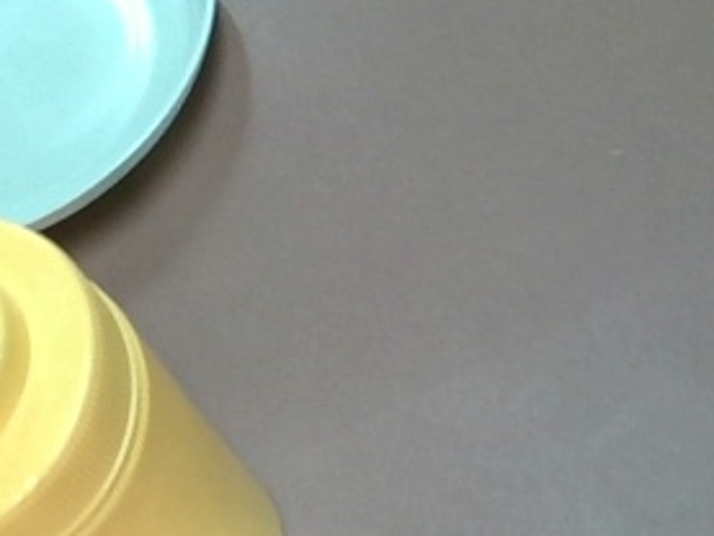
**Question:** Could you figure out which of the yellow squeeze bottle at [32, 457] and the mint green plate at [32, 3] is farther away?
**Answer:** The mint green plate.

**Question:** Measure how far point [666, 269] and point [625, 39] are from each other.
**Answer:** ~9.0 centimetres.

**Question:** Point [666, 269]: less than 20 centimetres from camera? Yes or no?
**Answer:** No.

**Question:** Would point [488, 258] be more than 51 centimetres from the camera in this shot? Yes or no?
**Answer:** No.

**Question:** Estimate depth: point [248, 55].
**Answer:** ~39.3 centimetres.

